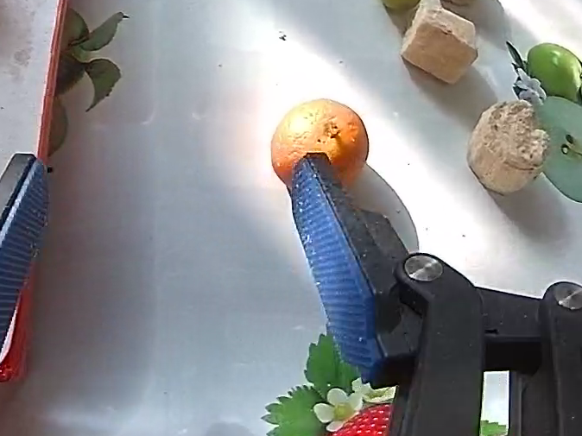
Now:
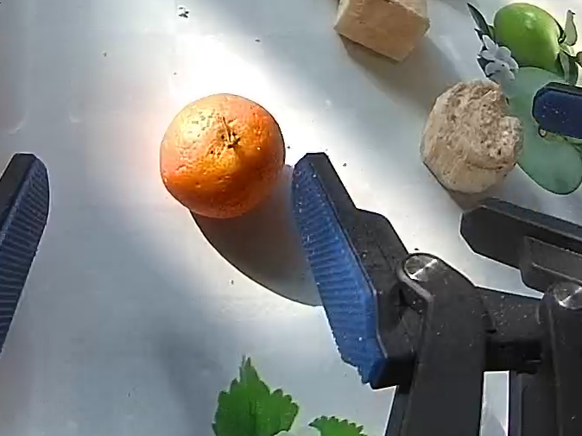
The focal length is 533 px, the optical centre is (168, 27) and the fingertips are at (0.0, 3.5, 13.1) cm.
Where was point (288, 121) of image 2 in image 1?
[368, 125]
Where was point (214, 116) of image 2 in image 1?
[320, 114]
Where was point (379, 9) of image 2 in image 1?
[438, 40]
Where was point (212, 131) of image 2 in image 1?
[319, 125]
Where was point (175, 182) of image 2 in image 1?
[287, 165]
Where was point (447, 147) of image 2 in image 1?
[490, 151]
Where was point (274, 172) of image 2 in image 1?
[362, 162]
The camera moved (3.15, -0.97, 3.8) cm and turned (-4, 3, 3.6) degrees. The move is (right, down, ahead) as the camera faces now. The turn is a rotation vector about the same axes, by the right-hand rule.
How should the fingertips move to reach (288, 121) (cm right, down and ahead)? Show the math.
Same point in image 1: (368, 125)
Lens distortion: too large to triangulate
Depth by eye ≈ 17.1 cm
Right of the camera ≈ 4.0 cm
Down from the camera ≈ 3.1 cm
From the fingertips = (right, down, depth) − fingertips = (4.0, 3.1, 17.1) − (0.0, 3.5, 13.1) = (4.0, -0.4, 4.0) cm
Between the fingers? no
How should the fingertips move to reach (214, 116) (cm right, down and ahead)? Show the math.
Same point in image 1: (320, 114)
Lens distortion: too large to triangulate
Depth by eye ≈ 14.0 cm
Right of the camera = (x − centre x) × depth ÷ focal length = (214 − 168) × 14.0 ÷ 533 = 1.2 cm
Down from the camera = (y − centre y) × depth ÷ focal length = (116 − 27) × 14.0 ÷ 533 = 2.3 cm
From the fingertips = (right, down, depth) − fingertips = (1.2, 2.3, 14.0) − (0.0, 3.5, 13.1) = (1.2, -1.2, 0.9) cm
Between the fingers? maybe
